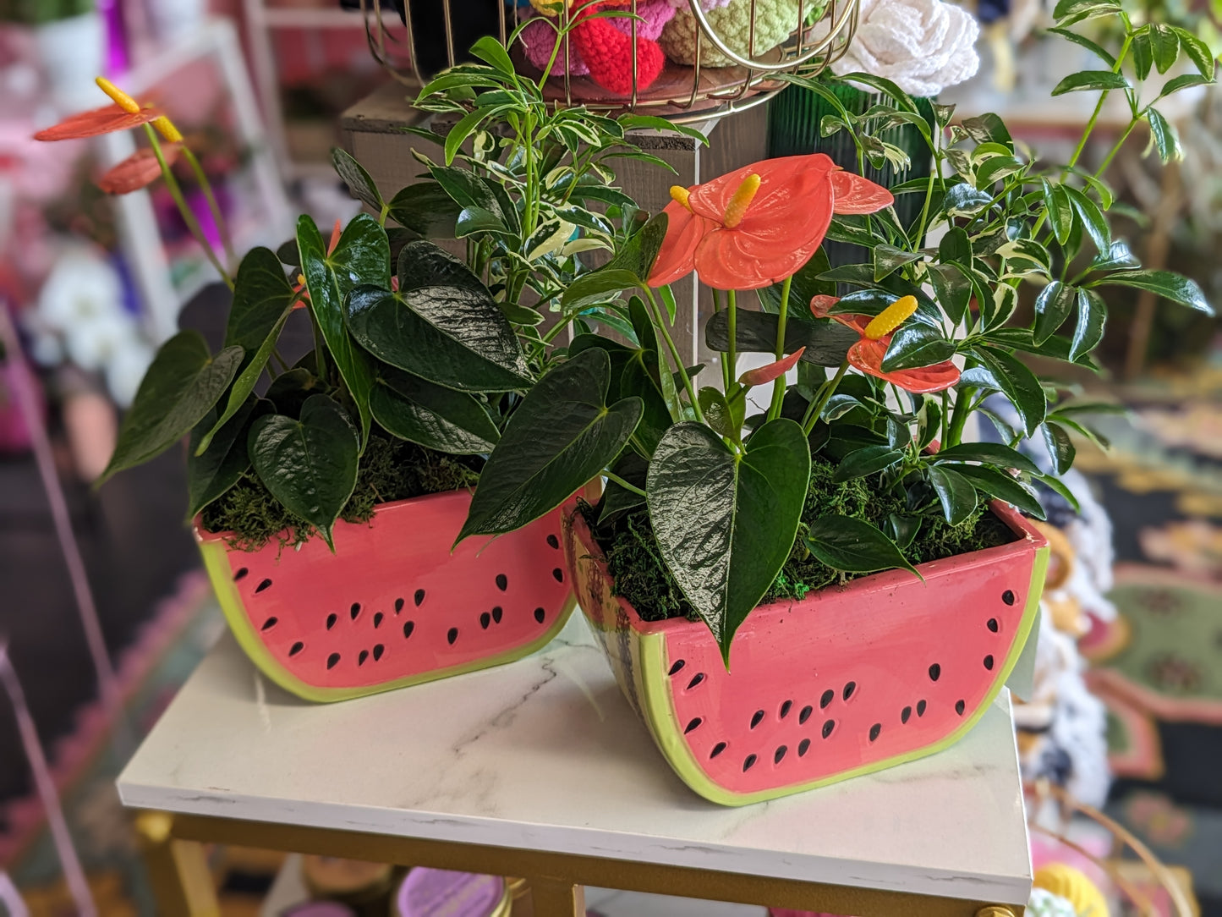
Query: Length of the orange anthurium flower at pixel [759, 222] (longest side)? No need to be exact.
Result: Roughly 100mm.
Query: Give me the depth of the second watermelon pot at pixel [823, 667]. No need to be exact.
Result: It's roughly 798mm from the lens.
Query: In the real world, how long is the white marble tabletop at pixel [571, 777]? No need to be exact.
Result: It measures roughly 458mm.
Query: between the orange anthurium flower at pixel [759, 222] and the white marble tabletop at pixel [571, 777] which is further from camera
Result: The white marble tabletop is further away.
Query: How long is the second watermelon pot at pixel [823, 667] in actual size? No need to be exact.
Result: I'd guess 200mm.
